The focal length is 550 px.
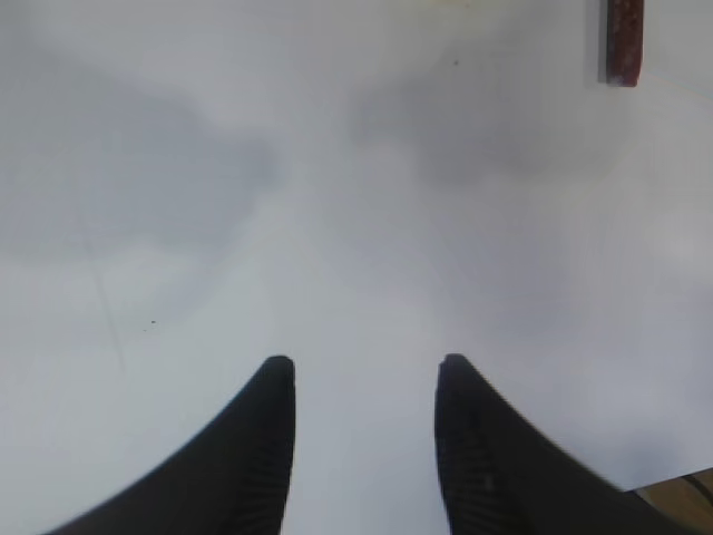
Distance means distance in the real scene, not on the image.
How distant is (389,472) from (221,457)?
205 millimetres

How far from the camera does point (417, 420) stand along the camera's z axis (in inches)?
10.40

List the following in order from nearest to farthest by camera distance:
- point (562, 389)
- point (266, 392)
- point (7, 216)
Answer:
1. point (266, 392)
2. point (7, 216)
3. point (562, 389)

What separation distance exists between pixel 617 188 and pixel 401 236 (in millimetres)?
110

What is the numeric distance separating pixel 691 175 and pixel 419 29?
0.506 ft

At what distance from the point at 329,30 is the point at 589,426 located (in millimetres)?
230

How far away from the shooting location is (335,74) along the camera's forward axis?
0.239 meters

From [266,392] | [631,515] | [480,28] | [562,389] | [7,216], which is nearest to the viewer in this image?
[631,515]

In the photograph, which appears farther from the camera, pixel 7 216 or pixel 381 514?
pixel 381 514

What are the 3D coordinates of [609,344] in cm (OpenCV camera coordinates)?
(12.8, 4.8, 27.8)

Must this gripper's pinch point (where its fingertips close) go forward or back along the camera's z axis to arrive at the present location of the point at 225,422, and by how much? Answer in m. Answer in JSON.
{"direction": "back", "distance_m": 0.032}

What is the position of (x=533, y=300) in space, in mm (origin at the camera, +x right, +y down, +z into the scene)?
(86, 25, 268)

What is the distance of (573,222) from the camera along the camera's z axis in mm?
266

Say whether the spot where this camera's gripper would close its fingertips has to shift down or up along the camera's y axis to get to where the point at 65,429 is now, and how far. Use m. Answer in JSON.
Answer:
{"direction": "down", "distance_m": 0.045}

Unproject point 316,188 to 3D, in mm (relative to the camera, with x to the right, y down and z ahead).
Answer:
(-18, -27, 243)

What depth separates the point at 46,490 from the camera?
9.36 inches

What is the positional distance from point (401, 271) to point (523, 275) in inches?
2.38

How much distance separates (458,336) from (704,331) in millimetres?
134

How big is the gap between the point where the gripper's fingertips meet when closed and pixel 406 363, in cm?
14.3

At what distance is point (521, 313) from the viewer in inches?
10.53

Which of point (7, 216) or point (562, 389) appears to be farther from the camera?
point (562, 389)

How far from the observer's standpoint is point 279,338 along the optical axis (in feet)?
0.813

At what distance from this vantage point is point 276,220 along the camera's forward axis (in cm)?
24.1

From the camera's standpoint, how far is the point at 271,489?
0.094 meters

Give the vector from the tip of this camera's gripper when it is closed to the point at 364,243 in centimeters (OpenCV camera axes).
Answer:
(0.2, -3.4, 12.9)

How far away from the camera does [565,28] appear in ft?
0.835
